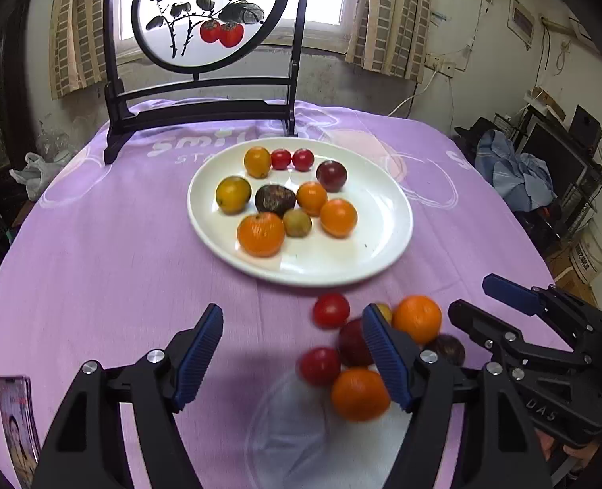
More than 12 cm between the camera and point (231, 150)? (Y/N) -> Y
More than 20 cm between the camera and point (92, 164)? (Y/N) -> Y
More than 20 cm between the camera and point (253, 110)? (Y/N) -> Y
